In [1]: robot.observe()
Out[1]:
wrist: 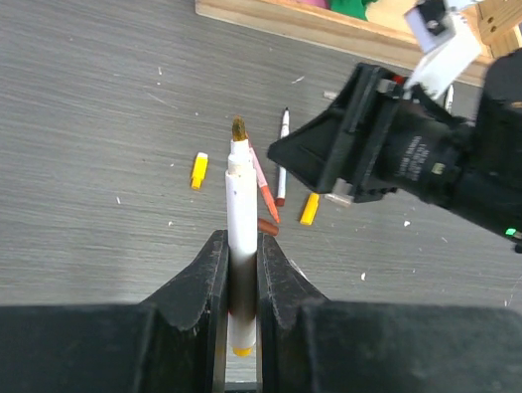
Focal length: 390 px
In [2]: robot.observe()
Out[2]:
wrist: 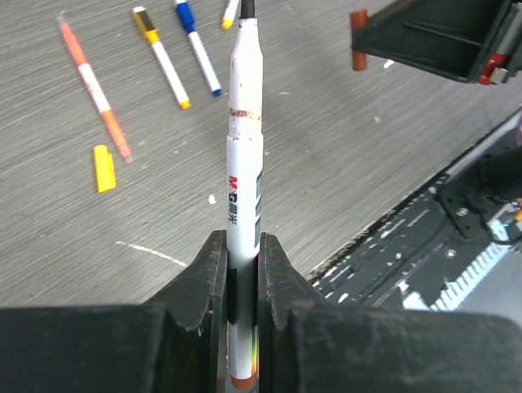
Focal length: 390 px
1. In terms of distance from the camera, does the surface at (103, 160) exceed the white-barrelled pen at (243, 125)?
yes
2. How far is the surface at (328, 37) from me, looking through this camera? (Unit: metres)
The camera is 0.479 m from the surface at (328, 37).
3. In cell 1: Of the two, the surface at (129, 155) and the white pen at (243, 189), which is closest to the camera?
The white pen at (243, 189) is nearer.
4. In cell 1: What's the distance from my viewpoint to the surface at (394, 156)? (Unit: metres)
0.280 m from the camera.
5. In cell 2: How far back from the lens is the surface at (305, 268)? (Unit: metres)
0.398 m, roughly.
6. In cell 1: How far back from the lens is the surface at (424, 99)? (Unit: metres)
The surface at (424, 99) sits about 0.285 m away.
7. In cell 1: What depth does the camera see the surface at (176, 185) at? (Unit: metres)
It's 0.415 m away.
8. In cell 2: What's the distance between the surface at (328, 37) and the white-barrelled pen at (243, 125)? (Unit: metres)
0.428 m or so.
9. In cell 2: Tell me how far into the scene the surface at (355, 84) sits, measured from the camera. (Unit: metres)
I'd estimate 0.477 m.
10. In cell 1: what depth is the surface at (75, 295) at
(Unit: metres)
I'd estimate 0.345 m.
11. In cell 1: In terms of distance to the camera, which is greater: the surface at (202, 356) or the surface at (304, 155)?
The surface at (304, 155) is more distant.
